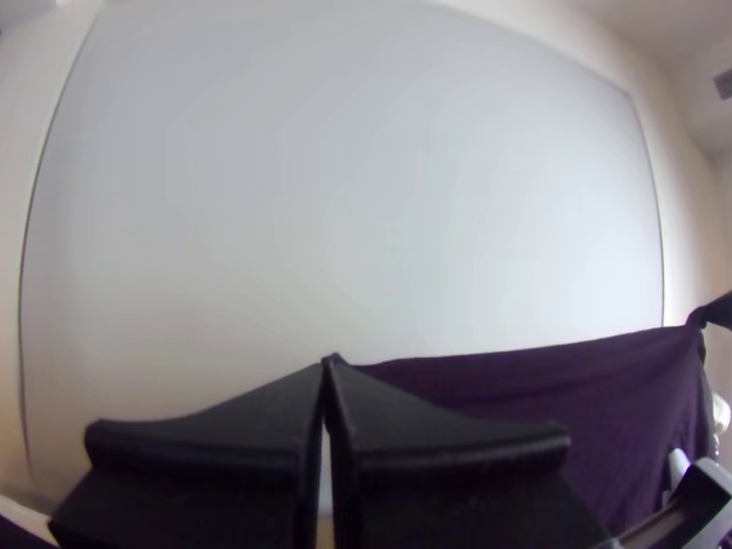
Let me know the depth of point (382, 72).
~0.717 m.
More than 0.6 m between the camera and point (598, 294)?
Yes.
Which is more close to camera, point (527, 127) or point (120, 81)?
Point (120, 81).
From this vantage point, how far off is point (385, 204)?
~0.690 m.
depth from camera for point (397, 230)
~0.690 m.
For this image, determine the depth of point (155, 133).
~0.598 m.
